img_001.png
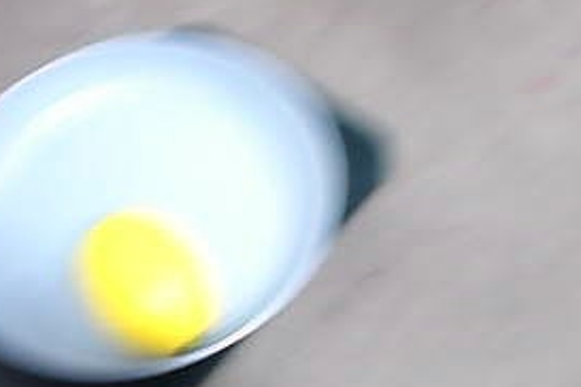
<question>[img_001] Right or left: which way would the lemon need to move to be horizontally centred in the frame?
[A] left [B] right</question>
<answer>[B] right</answer>
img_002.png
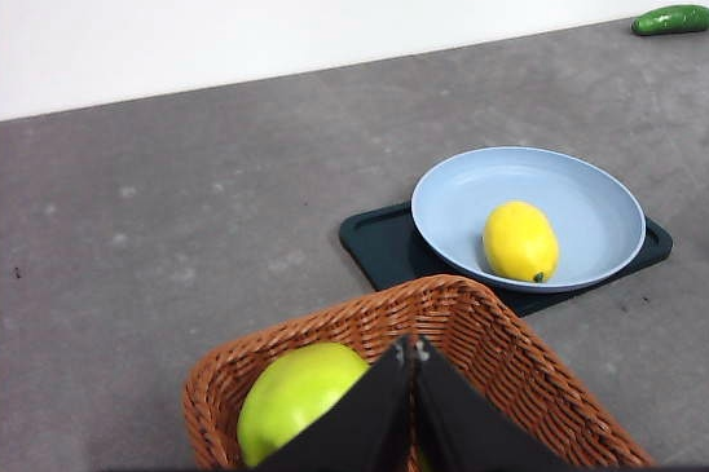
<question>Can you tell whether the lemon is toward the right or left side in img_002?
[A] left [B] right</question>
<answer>[B] right</answer>
